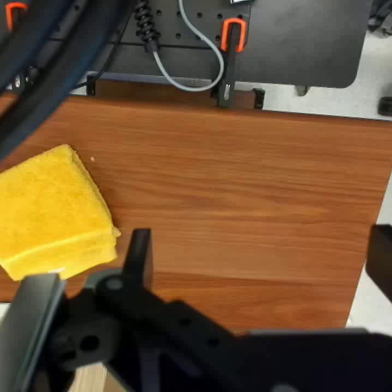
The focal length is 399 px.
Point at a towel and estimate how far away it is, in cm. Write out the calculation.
Location: (37, 212)
Endpoints: (11, 168), (67, 279)
Size in pixels = √((67 - 11)² + (279 - 168)²) = 124 px
True size ≈ 17.2 cm
Distance from the camera = focal length · true size / size in pixels = 399 · 17.2 / 124 = 55.3 cm
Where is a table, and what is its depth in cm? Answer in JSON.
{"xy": [235, 179], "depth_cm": 54.1}
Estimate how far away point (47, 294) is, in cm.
10.7
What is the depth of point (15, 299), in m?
0.107
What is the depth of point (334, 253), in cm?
58.4
